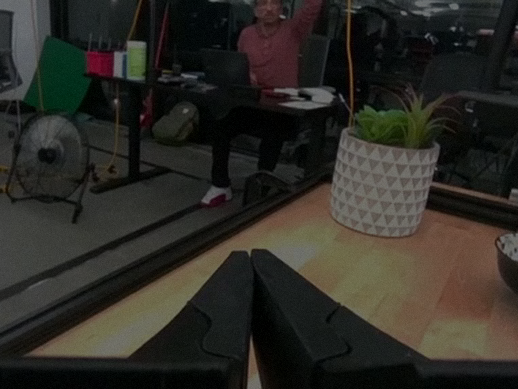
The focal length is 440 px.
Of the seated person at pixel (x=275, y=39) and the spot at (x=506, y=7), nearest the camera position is the spot at (x=506, y=7).
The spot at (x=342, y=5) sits 10.8 feet from the camera.
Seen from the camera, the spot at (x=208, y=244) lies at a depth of 1.7 feet.
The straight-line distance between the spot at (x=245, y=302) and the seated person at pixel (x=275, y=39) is 7.7 feet.
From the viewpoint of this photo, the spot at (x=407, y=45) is 10.8 feet away.
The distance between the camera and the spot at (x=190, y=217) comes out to 8.5 feet.
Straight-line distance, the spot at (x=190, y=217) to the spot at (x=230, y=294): 8.4 feet.
